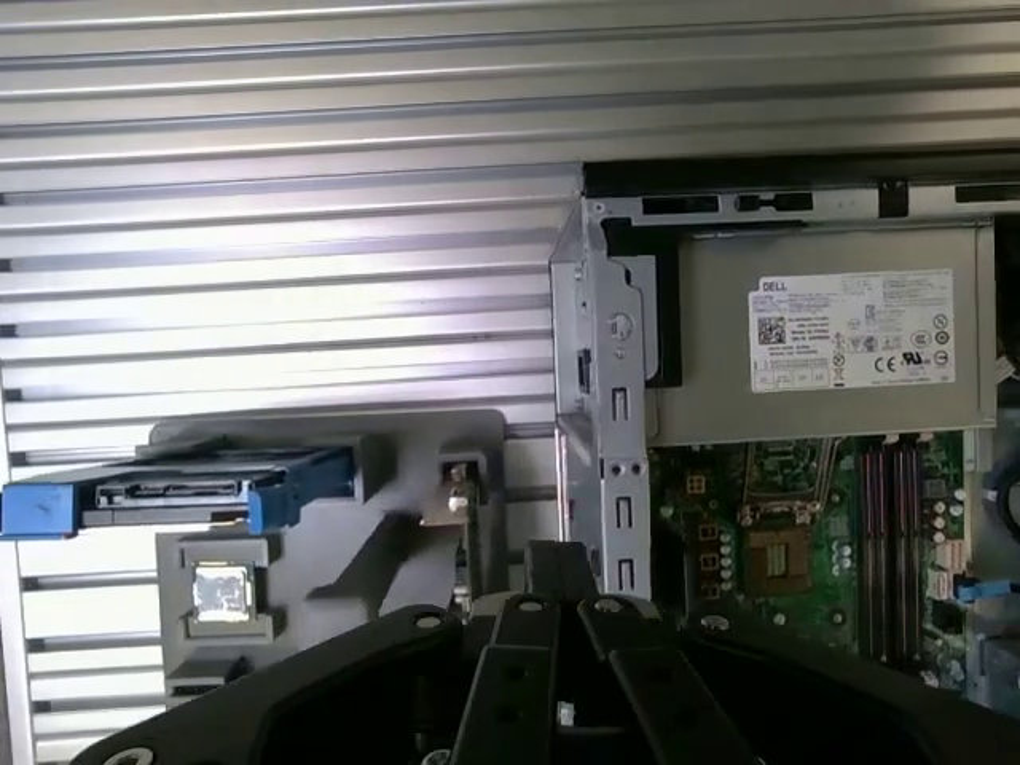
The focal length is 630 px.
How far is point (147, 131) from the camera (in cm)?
37.8
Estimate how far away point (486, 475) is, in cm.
35.2
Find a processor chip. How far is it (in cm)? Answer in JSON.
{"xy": [220, 585], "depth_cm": 37.4}
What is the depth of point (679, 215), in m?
0.22
